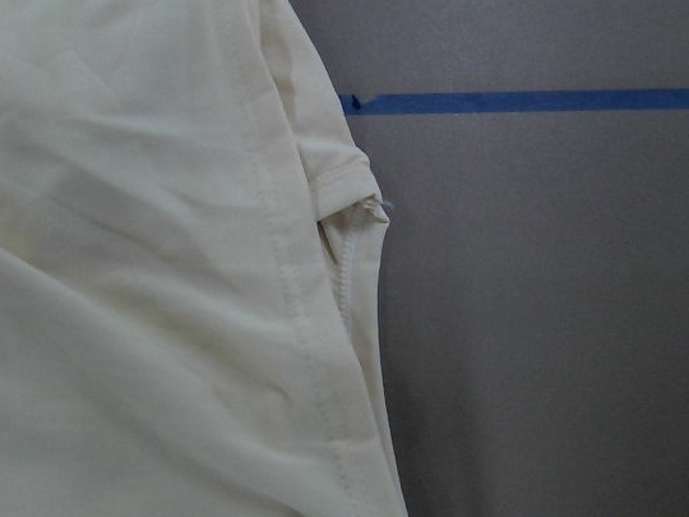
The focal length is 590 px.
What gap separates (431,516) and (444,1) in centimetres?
23.0

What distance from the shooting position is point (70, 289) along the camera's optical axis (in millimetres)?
243

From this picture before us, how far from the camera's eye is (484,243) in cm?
25.8

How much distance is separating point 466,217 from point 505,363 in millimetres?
64

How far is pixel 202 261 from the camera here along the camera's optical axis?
0.25 meters

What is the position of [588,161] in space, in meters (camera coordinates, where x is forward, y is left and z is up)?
(0.268, -0.109, 0.043)

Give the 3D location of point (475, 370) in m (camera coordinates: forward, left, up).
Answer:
(0.245, -0.054, -0.046)

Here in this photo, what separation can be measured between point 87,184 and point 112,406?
9.2 centimetres

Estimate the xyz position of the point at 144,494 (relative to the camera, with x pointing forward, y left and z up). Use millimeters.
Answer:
(225, 77, -92)

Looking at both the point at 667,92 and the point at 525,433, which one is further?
the point at 667,92

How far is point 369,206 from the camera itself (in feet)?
0.81

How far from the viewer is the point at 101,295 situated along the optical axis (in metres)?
0.24

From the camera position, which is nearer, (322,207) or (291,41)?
(322,207)

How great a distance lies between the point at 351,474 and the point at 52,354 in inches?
5.12

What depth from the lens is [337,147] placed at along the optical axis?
10.07 inches

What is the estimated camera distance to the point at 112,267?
0.799 ft

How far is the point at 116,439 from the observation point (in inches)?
9.07

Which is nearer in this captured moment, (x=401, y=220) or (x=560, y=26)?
(x=401, y=220)

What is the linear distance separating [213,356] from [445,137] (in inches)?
5.53

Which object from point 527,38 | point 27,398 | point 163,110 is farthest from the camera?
point 527,38

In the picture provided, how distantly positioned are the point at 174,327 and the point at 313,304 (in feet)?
0.19

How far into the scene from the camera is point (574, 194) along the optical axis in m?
0.26

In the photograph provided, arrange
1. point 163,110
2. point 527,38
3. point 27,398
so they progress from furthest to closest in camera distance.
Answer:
point 527,38
point 163,110
point 27,398
